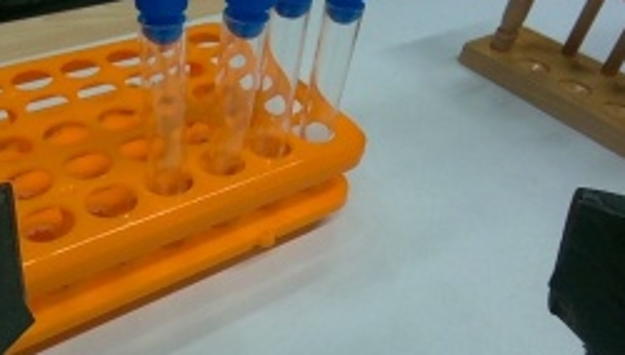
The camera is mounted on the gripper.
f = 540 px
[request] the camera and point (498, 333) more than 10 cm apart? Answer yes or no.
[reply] yes
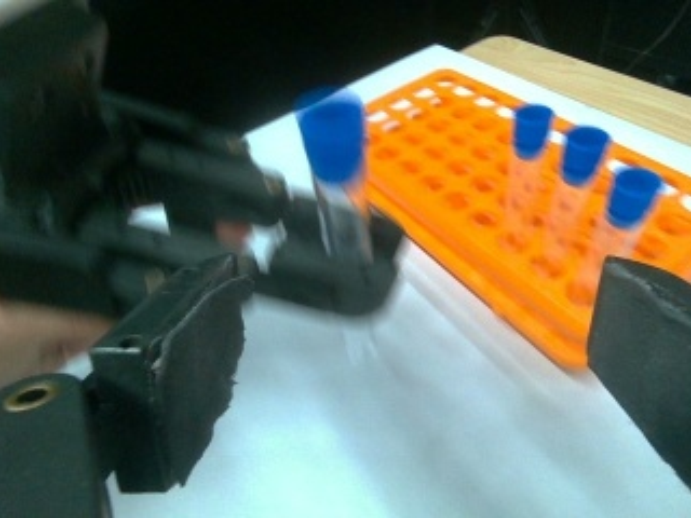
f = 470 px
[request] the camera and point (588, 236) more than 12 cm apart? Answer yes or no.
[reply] yes
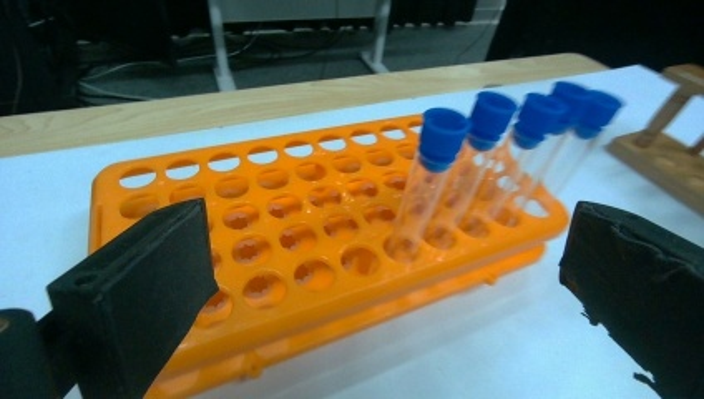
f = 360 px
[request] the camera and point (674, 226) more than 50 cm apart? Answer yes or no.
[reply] no
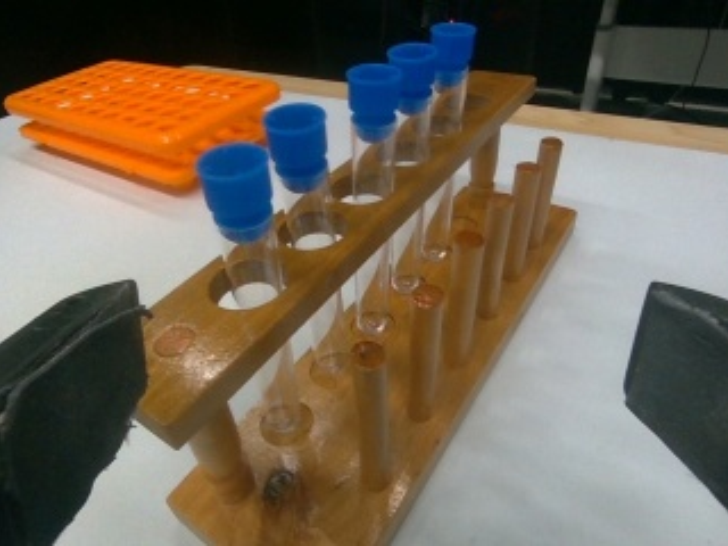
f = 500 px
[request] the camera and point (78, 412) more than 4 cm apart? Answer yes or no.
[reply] yes
